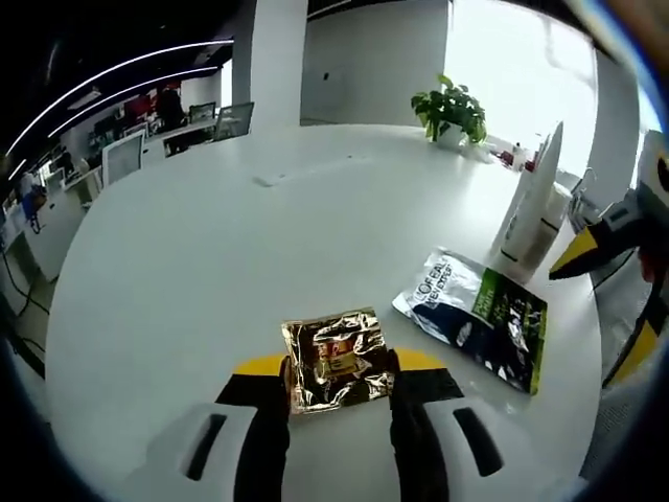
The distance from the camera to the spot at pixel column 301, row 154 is 50 cm.
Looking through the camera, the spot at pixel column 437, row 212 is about 31 cm away.
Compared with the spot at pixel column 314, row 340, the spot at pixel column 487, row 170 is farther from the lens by 51 cm.
